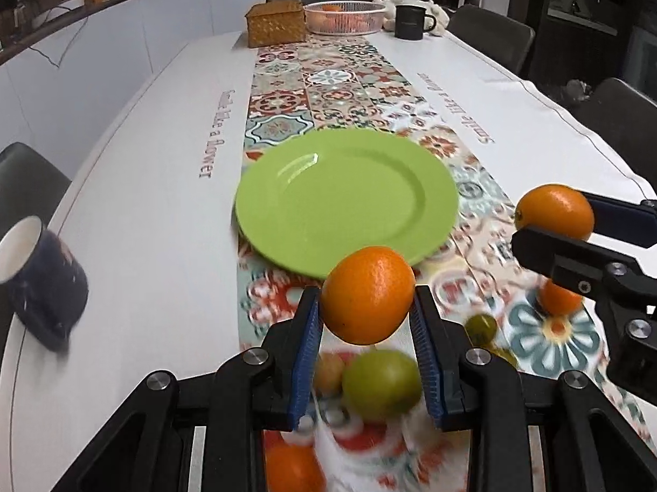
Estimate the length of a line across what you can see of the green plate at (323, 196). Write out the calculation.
Physical size ≈ 21.5 cm
Edge pixels: (237, 216), (454, 183)
Size in pixels = √((454 - 237)² + (216 - 183)²) = 219 px
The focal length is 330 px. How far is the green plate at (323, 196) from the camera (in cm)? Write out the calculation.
Distance from the camera = focal length × physical size / size in pixels = 330 × 21.5 / 219 = 32.4 cm
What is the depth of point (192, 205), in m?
0.327
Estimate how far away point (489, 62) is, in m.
0.731
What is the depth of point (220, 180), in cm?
35.9
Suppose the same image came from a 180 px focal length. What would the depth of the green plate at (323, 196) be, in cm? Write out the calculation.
Distance from the camera = focal length × physical size / size in pixels = 180 × 21.5 / 219 = 17.7 cm
